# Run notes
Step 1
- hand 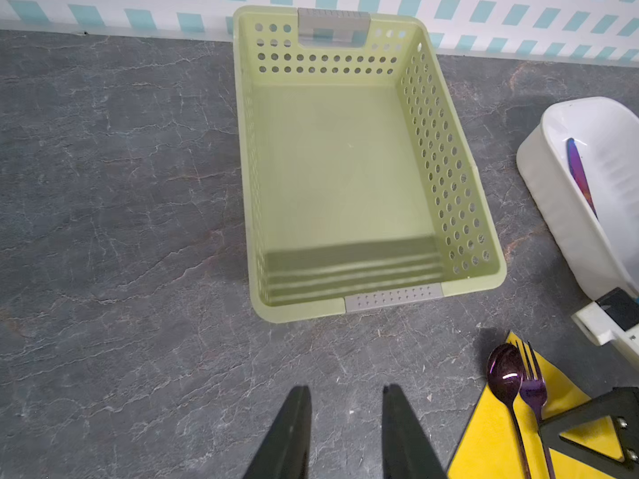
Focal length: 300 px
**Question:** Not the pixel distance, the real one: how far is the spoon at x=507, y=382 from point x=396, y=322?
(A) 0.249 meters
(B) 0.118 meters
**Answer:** B

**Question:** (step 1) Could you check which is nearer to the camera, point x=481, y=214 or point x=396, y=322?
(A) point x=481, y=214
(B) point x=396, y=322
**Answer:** A

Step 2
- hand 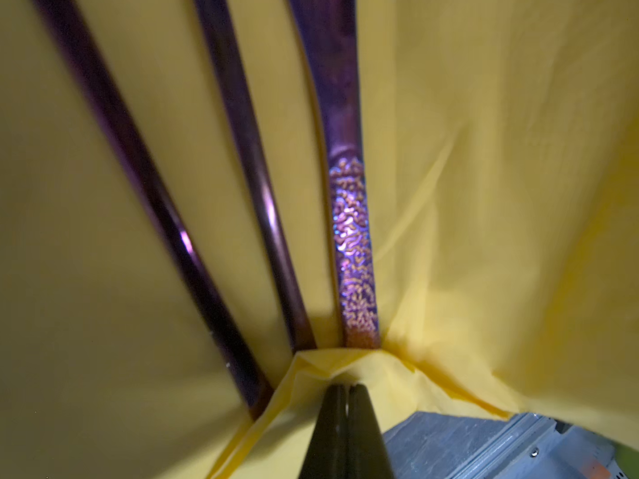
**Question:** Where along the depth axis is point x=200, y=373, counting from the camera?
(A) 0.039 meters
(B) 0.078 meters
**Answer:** B

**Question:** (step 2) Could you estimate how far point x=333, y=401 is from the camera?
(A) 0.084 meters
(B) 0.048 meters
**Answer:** A

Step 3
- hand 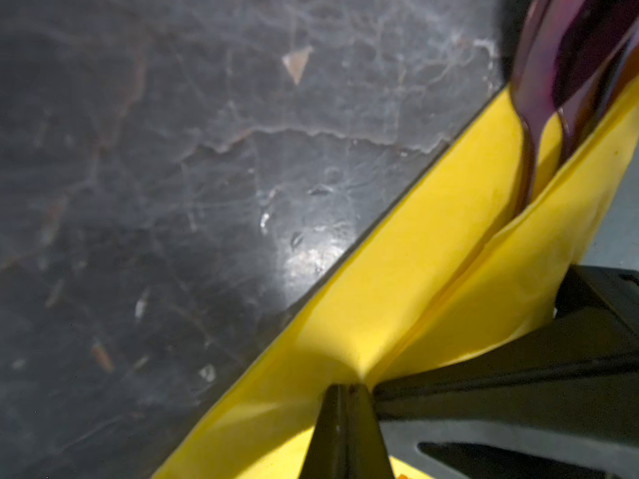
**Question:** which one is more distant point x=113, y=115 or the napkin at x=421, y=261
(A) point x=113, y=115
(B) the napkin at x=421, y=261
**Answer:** B

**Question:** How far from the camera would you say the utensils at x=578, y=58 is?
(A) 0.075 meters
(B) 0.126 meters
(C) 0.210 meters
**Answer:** A

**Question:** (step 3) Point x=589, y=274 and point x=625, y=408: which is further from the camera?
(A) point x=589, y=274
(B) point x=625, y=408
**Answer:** A

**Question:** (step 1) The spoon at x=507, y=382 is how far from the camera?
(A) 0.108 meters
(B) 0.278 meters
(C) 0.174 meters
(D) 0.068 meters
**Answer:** B

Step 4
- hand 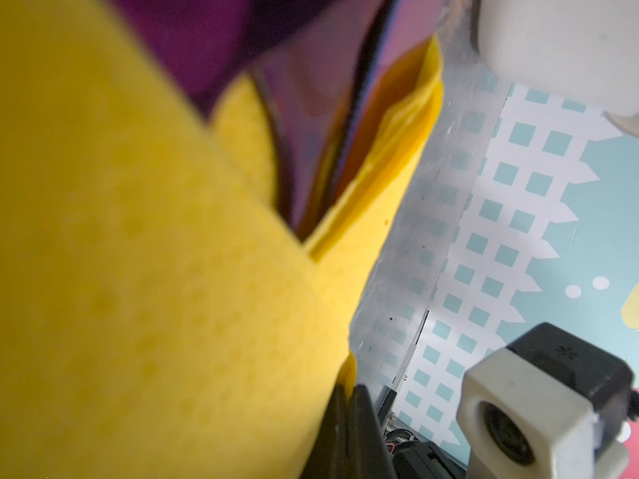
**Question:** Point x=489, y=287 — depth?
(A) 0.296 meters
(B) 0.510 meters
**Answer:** B

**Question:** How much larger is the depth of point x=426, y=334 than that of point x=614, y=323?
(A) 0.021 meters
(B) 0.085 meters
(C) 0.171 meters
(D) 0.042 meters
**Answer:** C

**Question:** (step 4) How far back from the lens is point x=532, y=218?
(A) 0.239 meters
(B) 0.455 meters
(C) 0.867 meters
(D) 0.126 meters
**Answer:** B

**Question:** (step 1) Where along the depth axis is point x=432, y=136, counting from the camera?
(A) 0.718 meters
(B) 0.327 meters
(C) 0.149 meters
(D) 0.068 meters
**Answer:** B

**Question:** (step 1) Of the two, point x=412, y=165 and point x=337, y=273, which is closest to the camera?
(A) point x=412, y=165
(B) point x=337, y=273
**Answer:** B

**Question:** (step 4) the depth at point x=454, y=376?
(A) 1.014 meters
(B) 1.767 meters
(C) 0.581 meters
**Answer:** C

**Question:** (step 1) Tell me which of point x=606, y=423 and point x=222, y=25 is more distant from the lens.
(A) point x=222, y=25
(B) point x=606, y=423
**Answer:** A

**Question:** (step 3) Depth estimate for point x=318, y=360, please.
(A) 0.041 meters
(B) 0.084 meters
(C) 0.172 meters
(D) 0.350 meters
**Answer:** B

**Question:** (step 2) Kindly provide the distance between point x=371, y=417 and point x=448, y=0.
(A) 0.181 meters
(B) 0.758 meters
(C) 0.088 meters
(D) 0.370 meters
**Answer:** C

